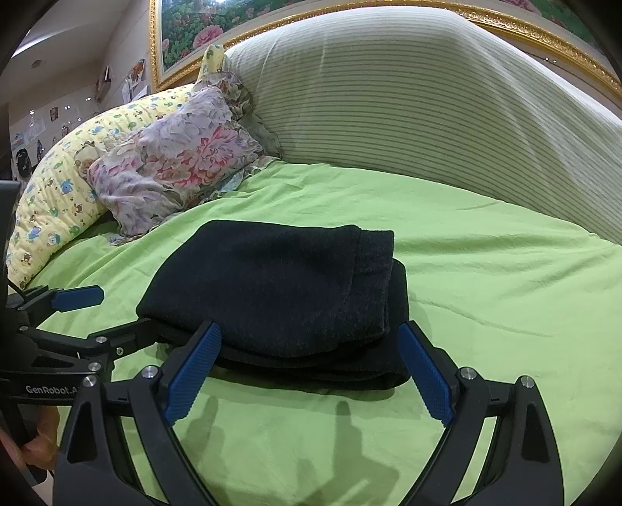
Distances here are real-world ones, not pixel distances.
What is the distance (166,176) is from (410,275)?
1.610 ft

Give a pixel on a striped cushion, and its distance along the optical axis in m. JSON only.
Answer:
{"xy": [427, 101], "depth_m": 0.318}

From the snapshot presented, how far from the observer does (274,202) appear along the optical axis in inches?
16.25

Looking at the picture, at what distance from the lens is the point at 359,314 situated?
14.1 cm

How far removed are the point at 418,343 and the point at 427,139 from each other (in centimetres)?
41.1

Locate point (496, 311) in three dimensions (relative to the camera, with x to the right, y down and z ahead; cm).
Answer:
(20.2, 6.0, 19.3)

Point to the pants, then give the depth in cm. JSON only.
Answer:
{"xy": [279, 288], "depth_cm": 17.1}

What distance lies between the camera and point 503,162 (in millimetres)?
299

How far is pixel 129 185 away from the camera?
1.218 ft

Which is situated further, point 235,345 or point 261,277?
point 261,277

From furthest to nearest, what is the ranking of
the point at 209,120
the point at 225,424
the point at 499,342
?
the point at 209,120
the point at 499,342
the point at 225,424

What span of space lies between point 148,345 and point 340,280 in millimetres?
140

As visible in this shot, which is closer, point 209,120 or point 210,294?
point 210,294

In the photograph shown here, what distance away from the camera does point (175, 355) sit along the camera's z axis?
7.6 cm

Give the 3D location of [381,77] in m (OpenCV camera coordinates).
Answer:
(0.131, -0.331, 0.329)

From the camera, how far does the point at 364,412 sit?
5.67 inches

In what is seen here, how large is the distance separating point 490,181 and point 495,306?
27.1cm

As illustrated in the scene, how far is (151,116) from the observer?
0.47 metres

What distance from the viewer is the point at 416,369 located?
0.276 feet
